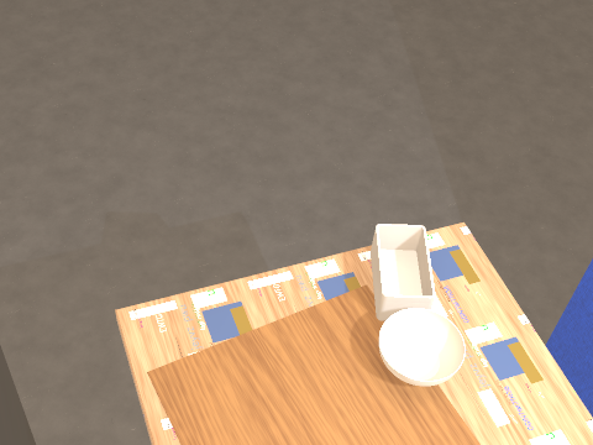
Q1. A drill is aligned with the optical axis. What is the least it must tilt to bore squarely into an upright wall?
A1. roughly 49°

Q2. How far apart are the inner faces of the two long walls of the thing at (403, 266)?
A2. roughly 2.5 inches

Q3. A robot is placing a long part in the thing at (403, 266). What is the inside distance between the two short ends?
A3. roughly 4.7 inches

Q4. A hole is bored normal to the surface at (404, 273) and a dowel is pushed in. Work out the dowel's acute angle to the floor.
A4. roughly 90°

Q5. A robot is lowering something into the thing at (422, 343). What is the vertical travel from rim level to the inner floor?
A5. roughly 1.6 inches

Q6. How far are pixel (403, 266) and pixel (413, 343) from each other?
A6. roughly 5.1 inches

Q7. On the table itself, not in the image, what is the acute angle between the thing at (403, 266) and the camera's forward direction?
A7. roughly 5°

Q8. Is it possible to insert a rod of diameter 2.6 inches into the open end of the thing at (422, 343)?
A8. yes

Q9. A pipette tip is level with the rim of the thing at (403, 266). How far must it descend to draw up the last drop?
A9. roughly 2.1 inches

